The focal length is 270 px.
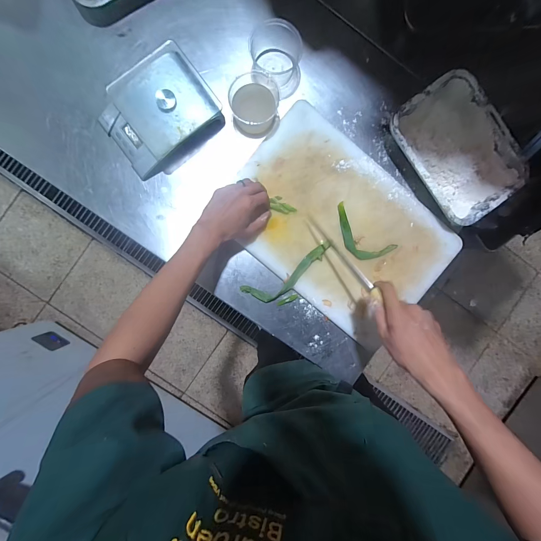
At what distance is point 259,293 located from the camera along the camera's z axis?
0.540m

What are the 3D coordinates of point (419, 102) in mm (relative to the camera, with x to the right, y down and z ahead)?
(281, -318, 507)

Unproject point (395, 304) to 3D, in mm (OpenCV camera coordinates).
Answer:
(183, 50, 392)

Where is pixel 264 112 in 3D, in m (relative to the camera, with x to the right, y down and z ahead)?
(-0.012, -0.310, 0.528)

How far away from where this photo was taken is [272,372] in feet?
1.739

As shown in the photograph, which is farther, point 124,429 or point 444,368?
point 444,368

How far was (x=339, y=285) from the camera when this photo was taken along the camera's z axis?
0.538 meters

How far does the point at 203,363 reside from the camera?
1.372 m

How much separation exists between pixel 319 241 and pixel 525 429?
186.2 centimetres

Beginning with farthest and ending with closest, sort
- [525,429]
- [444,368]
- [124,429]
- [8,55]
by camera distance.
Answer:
1. [525,429]
2. [8,55]
3. [444,368]
4. [124,429]

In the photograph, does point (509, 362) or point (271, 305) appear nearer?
point (271, 305)

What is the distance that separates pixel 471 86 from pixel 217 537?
0.755 m

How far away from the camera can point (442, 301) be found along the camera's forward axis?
1.469 m

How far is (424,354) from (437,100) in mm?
489

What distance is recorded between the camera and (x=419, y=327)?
363mm

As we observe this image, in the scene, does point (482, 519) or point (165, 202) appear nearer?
point (482, 519)

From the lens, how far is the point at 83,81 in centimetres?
50.9

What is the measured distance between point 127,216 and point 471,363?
1808mm

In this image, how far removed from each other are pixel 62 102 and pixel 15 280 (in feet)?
3.924

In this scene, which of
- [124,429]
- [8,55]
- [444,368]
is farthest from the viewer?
[8,55]

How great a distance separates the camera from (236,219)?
0.445 meters

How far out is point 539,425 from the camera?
142.8cm

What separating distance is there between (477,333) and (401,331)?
4.860 feet
